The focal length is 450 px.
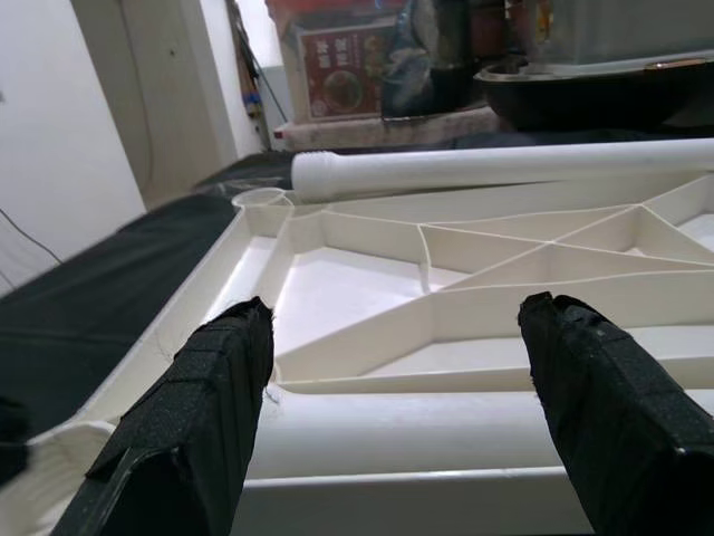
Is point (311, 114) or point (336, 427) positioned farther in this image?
point (311, 114)

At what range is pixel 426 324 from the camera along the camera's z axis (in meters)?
0.266

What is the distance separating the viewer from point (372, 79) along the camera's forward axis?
1.025 m

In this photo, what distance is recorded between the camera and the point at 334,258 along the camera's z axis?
1.303 feet

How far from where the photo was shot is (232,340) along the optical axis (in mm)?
84

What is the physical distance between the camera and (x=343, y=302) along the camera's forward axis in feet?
1.066

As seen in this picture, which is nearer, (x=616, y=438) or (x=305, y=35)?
(x=616, y=438)

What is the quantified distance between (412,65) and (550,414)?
3.315 ft

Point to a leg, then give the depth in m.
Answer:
(446, 429), 0.167 m

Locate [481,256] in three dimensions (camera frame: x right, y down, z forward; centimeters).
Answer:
(9.0, -0.8, 33.2)

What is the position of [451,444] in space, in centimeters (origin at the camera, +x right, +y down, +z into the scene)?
(3.4, 6.3, 16.3)

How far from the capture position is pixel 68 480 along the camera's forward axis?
191 millimetres

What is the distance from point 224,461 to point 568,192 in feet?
1.313

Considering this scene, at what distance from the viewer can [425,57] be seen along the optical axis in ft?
3.227

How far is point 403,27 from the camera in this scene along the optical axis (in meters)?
0.956

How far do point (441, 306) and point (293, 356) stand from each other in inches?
3.58

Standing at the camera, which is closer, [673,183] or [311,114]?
[673,183]

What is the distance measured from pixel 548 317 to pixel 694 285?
0.715ft
